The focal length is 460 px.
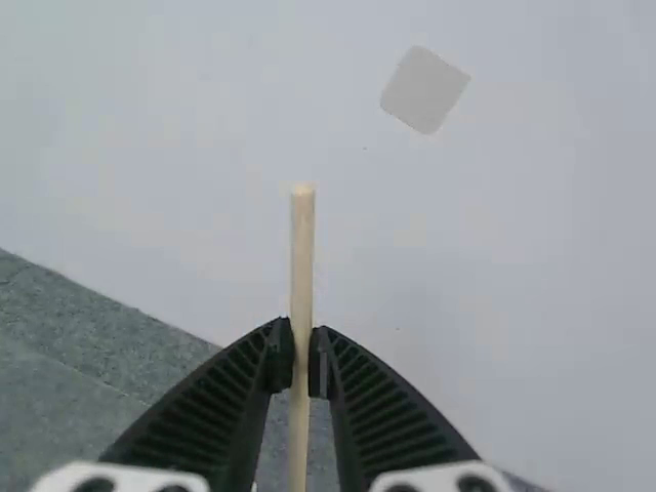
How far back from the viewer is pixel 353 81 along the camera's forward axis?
406 mm

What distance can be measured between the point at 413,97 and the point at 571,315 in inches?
10.61

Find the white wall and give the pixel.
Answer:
(154, 122)

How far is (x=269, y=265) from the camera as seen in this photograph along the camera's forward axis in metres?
0.516

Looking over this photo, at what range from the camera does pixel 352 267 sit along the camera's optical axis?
0.501 m

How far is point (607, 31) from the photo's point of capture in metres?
0.354

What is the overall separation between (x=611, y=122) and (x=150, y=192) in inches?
17.40

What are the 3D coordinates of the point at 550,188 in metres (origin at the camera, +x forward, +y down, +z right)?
(0.415, -0.049, 0.201)

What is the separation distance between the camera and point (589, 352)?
486mm

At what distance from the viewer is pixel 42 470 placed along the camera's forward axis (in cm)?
38.7

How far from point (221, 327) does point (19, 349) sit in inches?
8.19

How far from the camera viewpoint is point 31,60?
46.3cm

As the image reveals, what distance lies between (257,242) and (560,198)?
0.978ft

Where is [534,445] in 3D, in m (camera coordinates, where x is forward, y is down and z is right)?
(0.563, 0.244, 0.254)

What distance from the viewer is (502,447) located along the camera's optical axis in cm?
57.5
